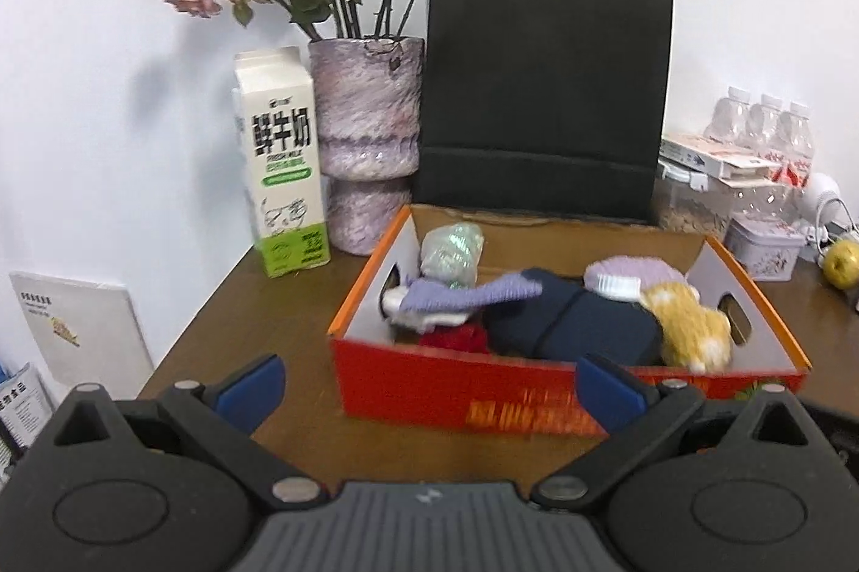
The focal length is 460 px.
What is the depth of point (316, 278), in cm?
46.8
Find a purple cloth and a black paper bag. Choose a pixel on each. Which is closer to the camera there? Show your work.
Purple cloth: pixel (425, 297), depth ≈ 31.8 cm
Black paper bag: pixel (547, 71), depth ≈ 42.2 cm
Compare the depths: 31.8 < 42.2
Closer to the camera: purple cloth
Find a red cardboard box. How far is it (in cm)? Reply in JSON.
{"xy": [388, 379], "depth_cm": 26.9}
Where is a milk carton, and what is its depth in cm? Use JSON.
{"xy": [276, 110], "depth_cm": 40.2}
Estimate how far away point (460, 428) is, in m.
0.282
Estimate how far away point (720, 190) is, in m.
0.431
